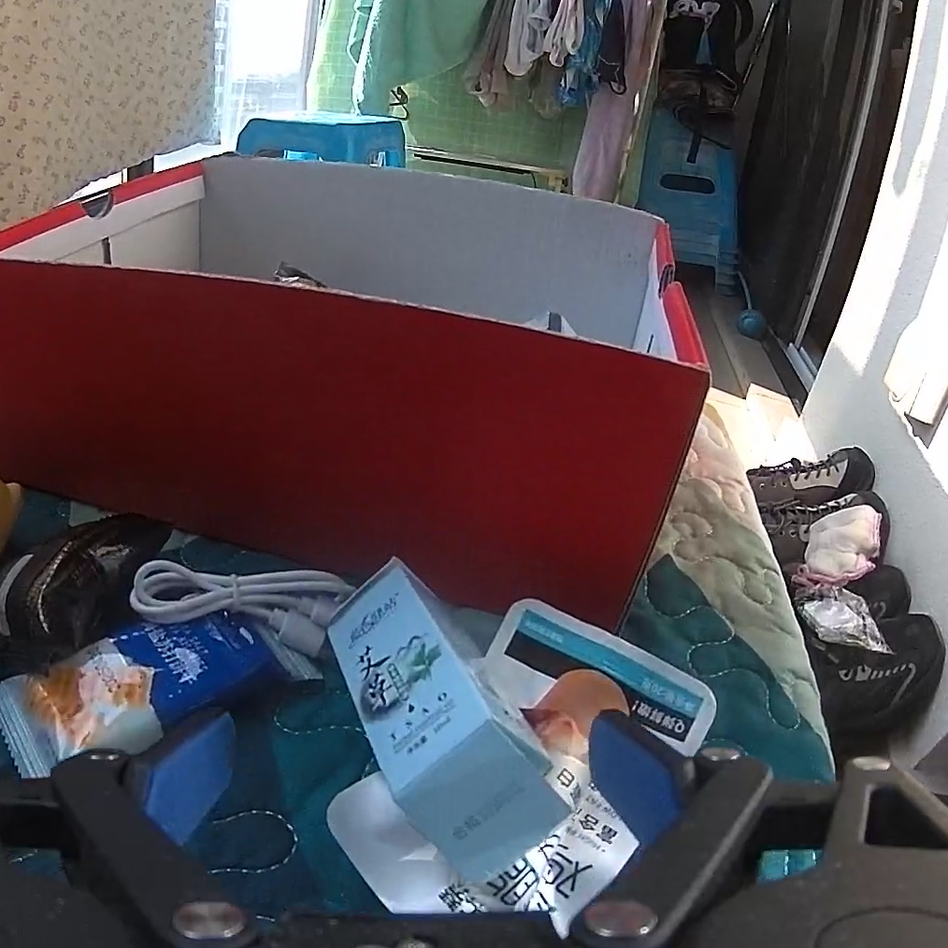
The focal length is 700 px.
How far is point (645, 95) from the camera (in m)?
1.44
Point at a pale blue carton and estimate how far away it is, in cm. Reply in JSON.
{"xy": [466, 768], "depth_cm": 15.0}
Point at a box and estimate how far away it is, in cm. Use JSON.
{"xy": [138, 363], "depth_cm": 21.4}
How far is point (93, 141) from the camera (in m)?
0.96
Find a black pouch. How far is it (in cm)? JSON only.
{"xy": [60, 595], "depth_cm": 19.0}
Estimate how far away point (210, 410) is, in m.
0.22
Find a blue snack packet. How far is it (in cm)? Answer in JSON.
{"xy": [143, 679], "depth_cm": 19.1}
